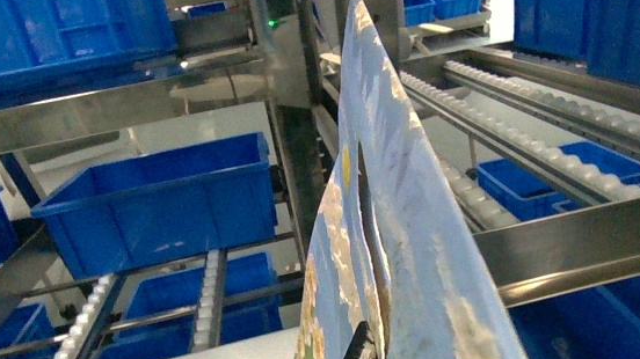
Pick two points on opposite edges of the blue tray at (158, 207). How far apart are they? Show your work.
Real size ~ 43.3 cm
Edge pixels: (50, 230), (271, 184)
Size in the image = sqrt((271 - 50)**2 + (230 - 184)**2) = 226 px
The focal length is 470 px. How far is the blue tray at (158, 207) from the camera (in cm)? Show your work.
Distance from the camera = focal length * real size / size in the image = 470 * 43.3 / 226 = 90.0 cm
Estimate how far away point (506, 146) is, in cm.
72.4
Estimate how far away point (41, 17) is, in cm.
42.6
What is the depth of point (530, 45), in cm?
105.3
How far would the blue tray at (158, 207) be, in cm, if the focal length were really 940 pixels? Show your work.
Distance from the camera = focal length * real size / size in the image = 940 * 43.3 / 226 = 180.1 cm
